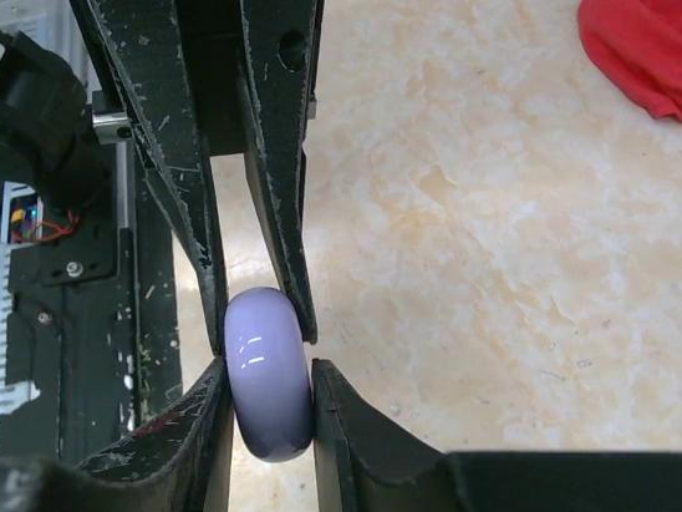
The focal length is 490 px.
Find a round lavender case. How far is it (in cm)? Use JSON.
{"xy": [264, 351], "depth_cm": 12.2}
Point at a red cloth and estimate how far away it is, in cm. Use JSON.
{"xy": [635, 40], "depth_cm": 42.8}
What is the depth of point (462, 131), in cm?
44.8
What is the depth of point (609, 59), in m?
0.444
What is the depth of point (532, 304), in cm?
38.5
